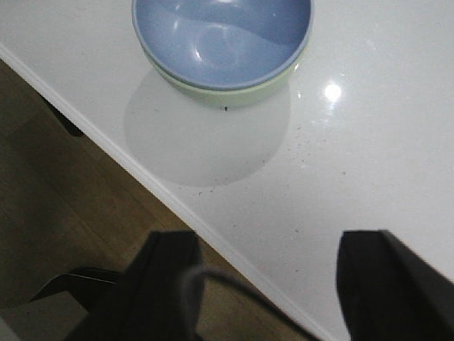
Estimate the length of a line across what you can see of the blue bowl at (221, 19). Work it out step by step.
Real size ≈ 13.0 cm
Edges: (133, 21), (310, 21)
Apparent size = 310 − 133 = 177 px
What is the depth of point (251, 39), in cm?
36.8
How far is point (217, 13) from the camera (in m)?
0.371
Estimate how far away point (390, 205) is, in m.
0.326
